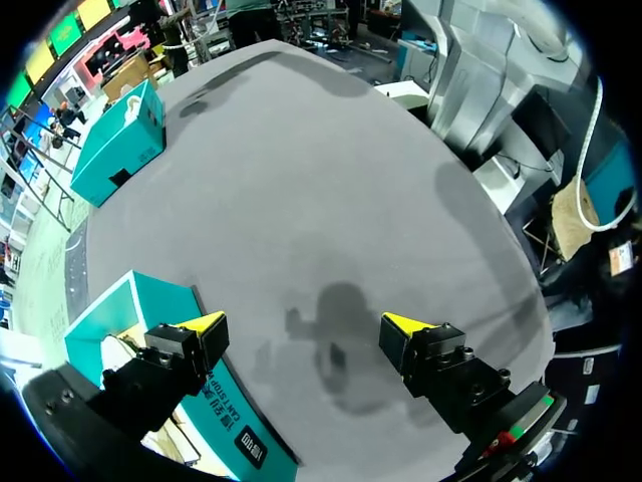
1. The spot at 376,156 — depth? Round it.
roughly 15 in
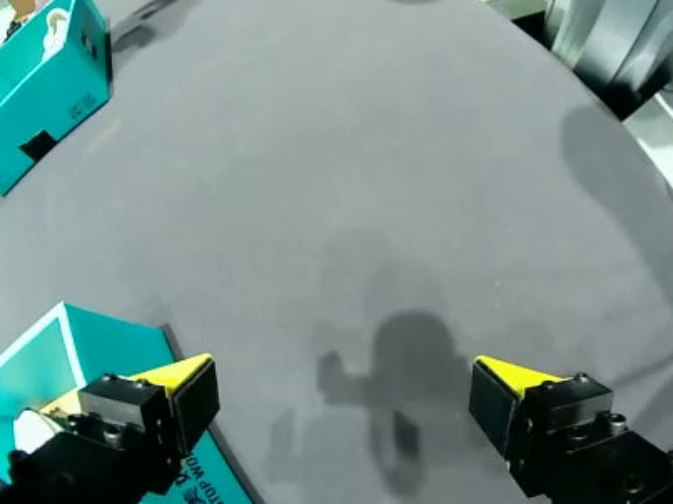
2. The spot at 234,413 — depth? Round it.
roughly 12 in
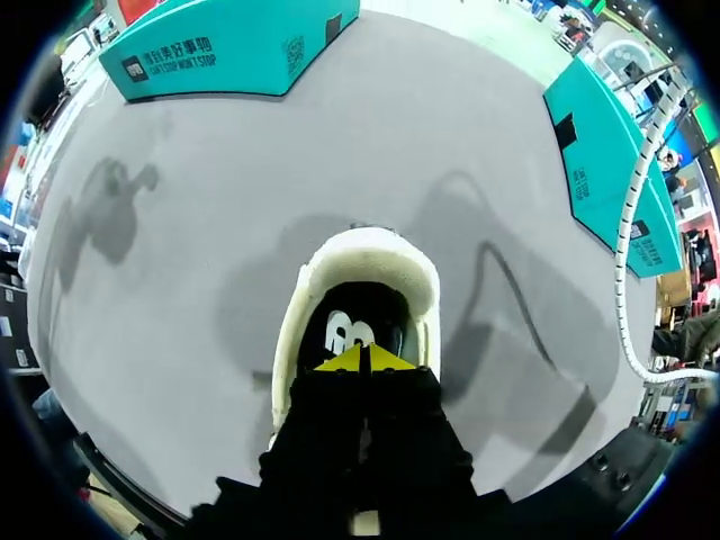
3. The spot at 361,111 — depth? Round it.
roughly 9 in
